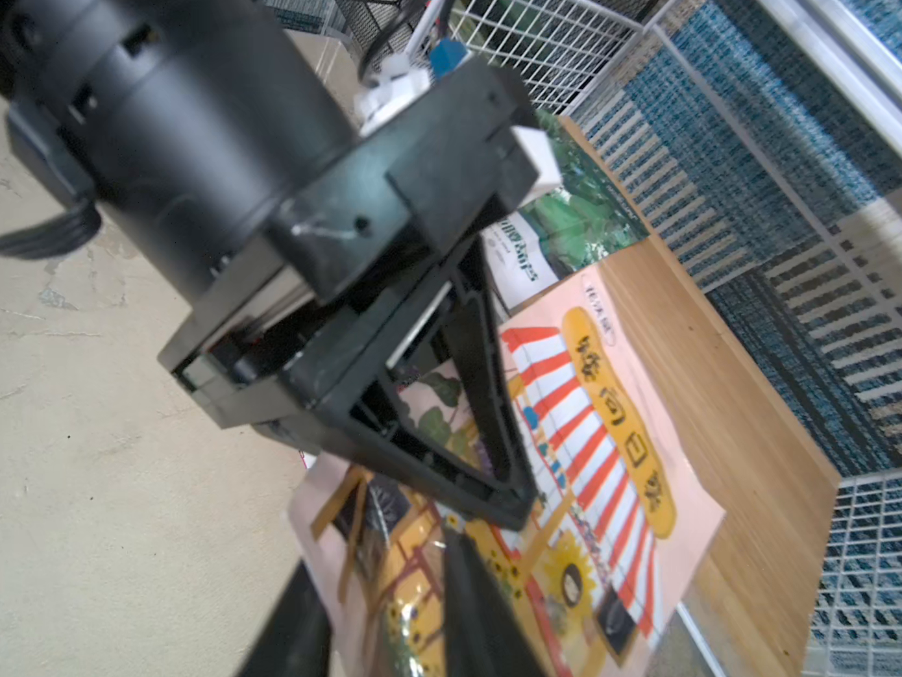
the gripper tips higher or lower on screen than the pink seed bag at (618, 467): Lower.
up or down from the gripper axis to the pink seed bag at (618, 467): Down.
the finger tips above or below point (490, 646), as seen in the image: Above.
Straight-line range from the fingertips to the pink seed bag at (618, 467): 11.7 cm.
